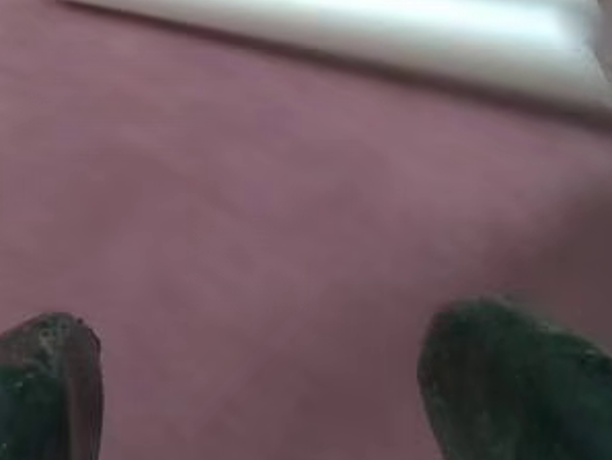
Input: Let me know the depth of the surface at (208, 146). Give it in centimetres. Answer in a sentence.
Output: It's 33.0 cm away.
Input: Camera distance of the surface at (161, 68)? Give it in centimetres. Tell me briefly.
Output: Roughly 36.2 cm.
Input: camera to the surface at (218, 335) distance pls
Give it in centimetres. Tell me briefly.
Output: Roughly 26.9 cm.
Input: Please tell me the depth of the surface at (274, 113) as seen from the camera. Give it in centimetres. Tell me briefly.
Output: Roughly 34.3 cm.
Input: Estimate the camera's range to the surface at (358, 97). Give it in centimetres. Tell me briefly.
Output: 35.0 cm from the camera.
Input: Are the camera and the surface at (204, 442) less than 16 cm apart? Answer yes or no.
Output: No.
